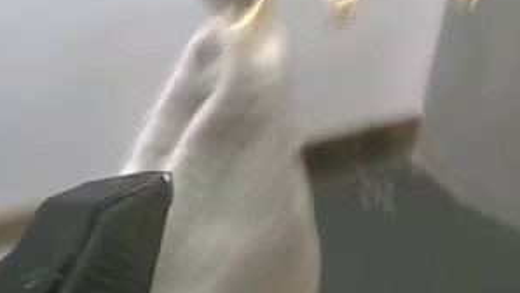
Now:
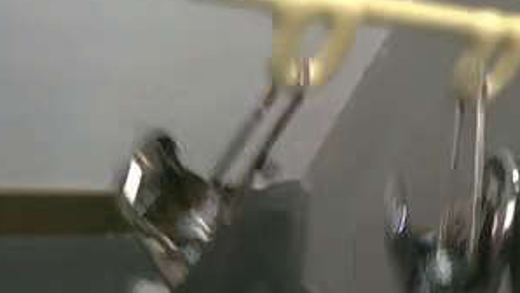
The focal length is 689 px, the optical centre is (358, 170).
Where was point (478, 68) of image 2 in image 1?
out of view
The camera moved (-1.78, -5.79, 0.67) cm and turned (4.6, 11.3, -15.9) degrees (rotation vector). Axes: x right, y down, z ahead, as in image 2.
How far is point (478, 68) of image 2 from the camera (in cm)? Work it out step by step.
Match in image 1: out of view, so can't triangulate
Depth ~ 12.6 cm
